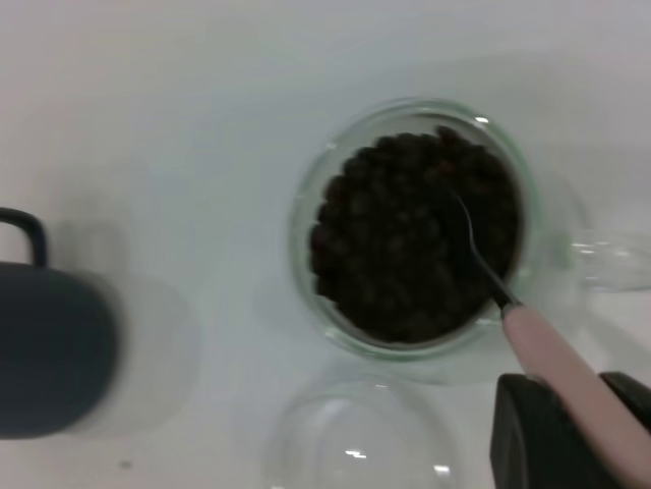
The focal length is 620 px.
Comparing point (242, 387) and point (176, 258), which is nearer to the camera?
point (242, 387)

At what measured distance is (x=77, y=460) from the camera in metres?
0.35

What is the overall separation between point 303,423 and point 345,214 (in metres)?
0.12

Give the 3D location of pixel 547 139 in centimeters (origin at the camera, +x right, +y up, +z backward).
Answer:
(9.6, 4.7, -26.4)

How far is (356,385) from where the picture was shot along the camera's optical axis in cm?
28.2

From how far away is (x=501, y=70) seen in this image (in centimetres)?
27.9

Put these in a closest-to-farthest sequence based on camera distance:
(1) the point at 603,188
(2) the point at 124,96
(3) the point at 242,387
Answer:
(1) the point at 603,188, (3) the point at 242,387, (2) the point at 124,96

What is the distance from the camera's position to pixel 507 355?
0.25 m

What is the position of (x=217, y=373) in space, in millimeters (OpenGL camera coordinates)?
(-53, -63, -318)

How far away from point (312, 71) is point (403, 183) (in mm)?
134

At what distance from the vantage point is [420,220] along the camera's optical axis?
212 millimetres

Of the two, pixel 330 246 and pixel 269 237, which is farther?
pixel 269 237

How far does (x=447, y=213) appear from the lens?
209mm

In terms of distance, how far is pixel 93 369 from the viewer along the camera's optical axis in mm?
334

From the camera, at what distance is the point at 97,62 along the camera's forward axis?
0.41 meters

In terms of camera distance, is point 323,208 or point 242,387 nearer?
point 323,208

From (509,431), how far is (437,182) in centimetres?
11.3

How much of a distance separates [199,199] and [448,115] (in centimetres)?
17.6

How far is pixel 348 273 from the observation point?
221mm

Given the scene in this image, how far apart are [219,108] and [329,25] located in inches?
3.01

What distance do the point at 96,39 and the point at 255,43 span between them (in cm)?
13.1

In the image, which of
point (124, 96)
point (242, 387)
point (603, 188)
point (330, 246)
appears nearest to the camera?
point (330, 246)

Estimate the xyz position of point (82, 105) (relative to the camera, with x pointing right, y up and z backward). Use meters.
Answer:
(-0.154, 0.094, -0.406)
